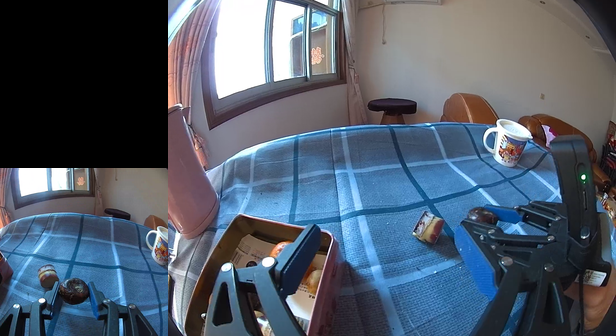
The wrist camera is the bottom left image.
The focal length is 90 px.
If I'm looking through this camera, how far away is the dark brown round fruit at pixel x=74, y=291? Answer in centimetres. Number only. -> 10.0
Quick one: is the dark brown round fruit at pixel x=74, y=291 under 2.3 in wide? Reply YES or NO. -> YES
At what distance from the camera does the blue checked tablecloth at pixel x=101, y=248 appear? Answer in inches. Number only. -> 9.2
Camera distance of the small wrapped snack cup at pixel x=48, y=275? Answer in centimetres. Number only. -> 13.7
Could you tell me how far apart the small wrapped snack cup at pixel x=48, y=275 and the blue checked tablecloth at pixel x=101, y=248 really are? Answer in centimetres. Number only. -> 16.3
